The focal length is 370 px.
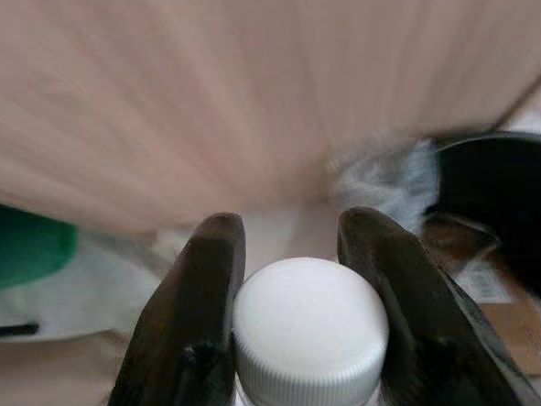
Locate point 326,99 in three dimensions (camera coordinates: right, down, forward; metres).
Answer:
(0.050, -0.092, 0.328)

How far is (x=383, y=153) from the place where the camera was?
16.08 inches

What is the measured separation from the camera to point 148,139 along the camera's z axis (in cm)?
33.0

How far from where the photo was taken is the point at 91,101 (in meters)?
0.257

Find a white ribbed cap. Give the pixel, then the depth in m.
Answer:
(309, 334), 0.062 m

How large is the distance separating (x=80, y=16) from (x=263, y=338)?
0.200 meters

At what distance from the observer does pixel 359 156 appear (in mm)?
419

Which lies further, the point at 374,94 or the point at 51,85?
the point at 374,94

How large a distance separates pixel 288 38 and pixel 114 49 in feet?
0.356

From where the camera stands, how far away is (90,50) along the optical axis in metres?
0.212

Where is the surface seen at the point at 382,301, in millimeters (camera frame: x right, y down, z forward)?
(20, 17, 67)

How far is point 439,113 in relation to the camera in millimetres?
401

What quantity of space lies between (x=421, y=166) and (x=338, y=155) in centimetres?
9.9

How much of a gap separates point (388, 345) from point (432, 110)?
38.2 centimetres

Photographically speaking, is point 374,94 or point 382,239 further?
point 374,94

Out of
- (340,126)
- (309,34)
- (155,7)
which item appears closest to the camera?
(155,7)

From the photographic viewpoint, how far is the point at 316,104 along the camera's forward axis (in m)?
0.333

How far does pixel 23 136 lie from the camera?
0.915 ft
